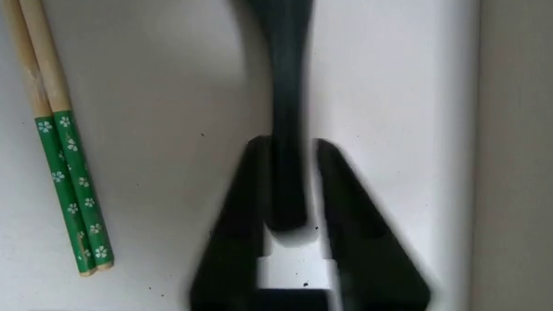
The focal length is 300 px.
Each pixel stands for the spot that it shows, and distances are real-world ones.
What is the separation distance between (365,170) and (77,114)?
0.140 m

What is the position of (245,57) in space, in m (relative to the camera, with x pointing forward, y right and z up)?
(0.142, -0.014, 0.046)

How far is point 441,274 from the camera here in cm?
17.8

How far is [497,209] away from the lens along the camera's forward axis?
6.24 inches

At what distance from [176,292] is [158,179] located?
0.192 feet

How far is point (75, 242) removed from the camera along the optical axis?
133 millimetres

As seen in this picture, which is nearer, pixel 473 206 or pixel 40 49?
pixel 40 49

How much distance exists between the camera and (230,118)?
145 mm

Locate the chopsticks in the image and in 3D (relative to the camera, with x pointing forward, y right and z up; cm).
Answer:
[61,146], at (13.0, -9.4, 0.4)

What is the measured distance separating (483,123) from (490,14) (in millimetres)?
55

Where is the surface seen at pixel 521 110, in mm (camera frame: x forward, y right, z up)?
(144, 115, 21)

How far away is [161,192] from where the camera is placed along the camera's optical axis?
143mm

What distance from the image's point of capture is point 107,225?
0.460 ft

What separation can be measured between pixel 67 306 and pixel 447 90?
217mm

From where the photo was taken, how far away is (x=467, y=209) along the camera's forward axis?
17.2cm

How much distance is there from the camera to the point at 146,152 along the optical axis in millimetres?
139

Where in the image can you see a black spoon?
(284, 44)
